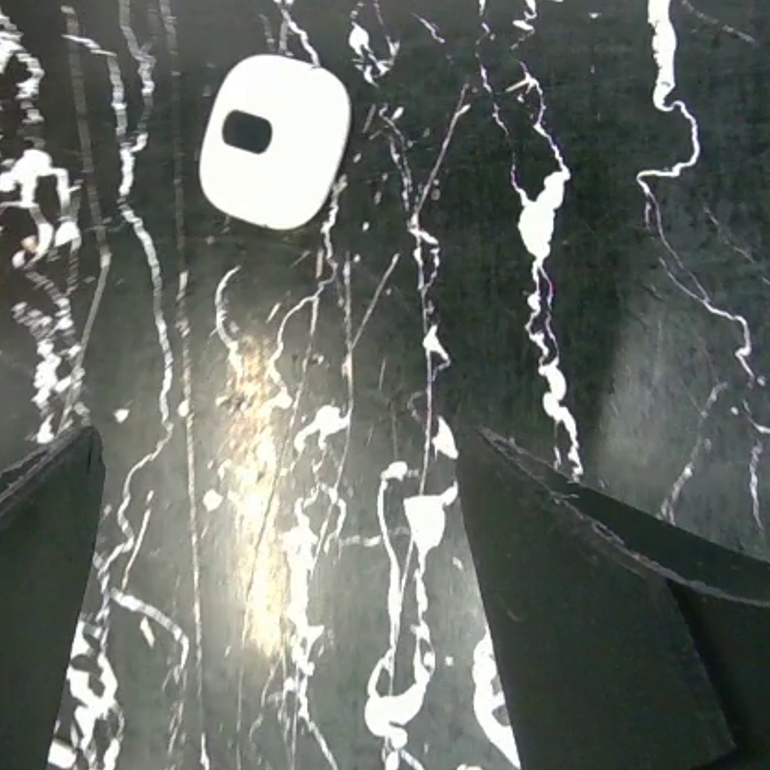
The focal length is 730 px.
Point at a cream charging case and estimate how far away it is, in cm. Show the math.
Location: (278, 128)
Edge pixels: (251, 223), (297, 61)
Size in pixels = √((297 − 251)² + (223 − 61)²) = 168 px
Real size ≈ 5.3 cm
Distance = focal length × real size ÷ size in pixels = 730 × 5.3 ÷ 168 = 23.0 cm
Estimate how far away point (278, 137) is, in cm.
23.1
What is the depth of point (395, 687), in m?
0.264
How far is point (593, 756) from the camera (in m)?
0.085
